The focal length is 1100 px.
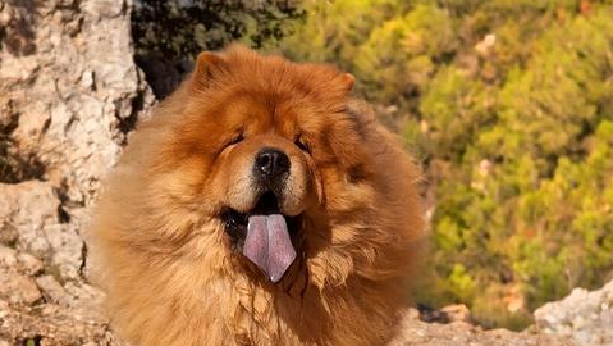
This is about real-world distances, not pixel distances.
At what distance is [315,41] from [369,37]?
2.34m

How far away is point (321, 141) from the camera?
384 centimetres

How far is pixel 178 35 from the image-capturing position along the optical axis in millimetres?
10255

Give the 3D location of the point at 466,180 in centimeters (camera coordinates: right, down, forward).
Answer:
(361, 16, 2490)

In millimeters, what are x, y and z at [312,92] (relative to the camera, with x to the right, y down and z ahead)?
(23, -287, 3957)

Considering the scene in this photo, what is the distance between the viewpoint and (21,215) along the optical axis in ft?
23.1

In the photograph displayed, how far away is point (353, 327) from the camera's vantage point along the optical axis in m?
4.03

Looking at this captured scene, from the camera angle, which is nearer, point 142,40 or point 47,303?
point 47,303

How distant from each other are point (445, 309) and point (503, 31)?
62.4ft

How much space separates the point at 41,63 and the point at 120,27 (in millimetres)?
708

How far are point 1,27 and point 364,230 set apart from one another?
491 centimetres

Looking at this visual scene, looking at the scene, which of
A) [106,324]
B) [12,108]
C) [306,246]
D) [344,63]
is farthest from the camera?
[344,63]

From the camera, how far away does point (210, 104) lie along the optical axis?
387 centimetres

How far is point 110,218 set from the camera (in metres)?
4.19

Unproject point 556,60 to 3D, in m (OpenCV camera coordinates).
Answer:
(5.63, -2.52, 25.06)

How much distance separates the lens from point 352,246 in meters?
3.89

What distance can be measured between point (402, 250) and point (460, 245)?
60.0 ft

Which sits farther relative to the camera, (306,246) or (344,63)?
(344,63)

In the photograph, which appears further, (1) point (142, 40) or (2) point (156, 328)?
(1) point (142, 40)

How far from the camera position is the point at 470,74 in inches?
1104

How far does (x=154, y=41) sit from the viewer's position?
10.1 meters

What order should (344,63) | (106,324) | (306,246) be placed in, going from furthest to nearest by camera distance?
1. (344,63)
2. (106,324)
3. (306,246)

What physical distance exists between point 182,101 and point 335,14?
26655mm
